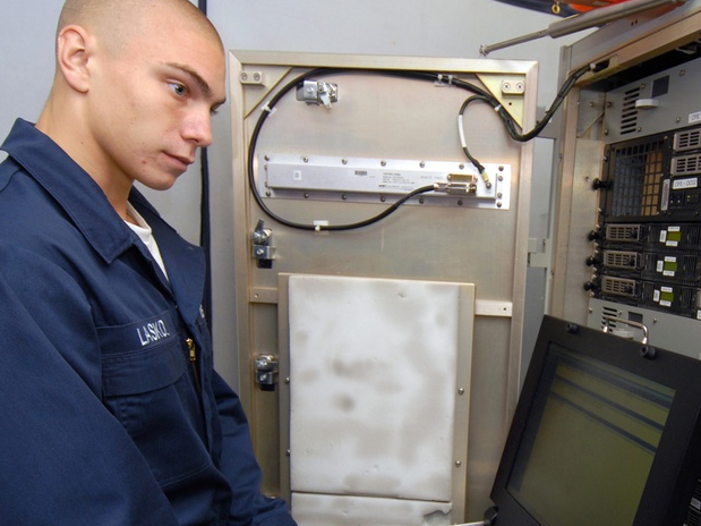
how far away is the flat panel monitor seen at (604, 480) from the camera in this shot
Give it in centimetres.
Approx. 86 cm.

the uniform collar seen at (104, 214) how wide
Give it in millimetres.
Approx. 78 mm.

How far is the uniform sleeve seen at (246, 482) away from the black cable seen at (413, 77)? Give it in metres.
Approx. 0.71 m.

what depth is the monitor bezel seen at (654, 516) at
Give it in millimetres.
Approx. 747 mm.

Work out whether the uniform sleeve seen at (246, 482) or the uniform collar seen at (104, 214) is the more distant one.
The uniform sleeve.

